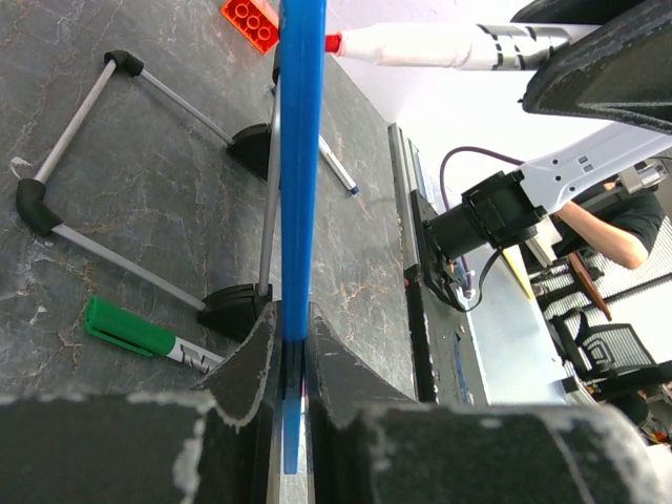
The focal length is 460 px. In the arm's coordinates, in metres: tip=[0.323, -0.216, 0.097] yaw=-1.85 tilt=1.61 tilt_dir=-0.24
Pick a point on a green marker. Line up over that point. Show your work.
Green marker: at (112, 324)
Going straight down, the gripper lands at: (149, 398)
Offset right in the image ≈ -0.028 m
Offset up in the image ≈ 0.021 m
Image right, in the arm's axes = (cos(yaw), sin(yaw)) = (cos(-1.85), sin(-1.85)) = (-0.276, -0.961)
Image up, in the arm's axes = (-sin(yaw), cos(yaw)) = (0.961, -0.276)
Move = offset right × image right + offset up × image up = -0.028 × (-0.276, -0.961) + 0.021 × (0.961, -0.276) = (0.028, 0.021) m
New position = tip + move = (0.323, -0.216) + (0.028, 0.021) = (0.351, -0.195) m
Distance to move = √(0.028² + 0.021²) = 0.035 m
Already lined up (within 0.02 m)? 0.035 ≥ 0.02, so no
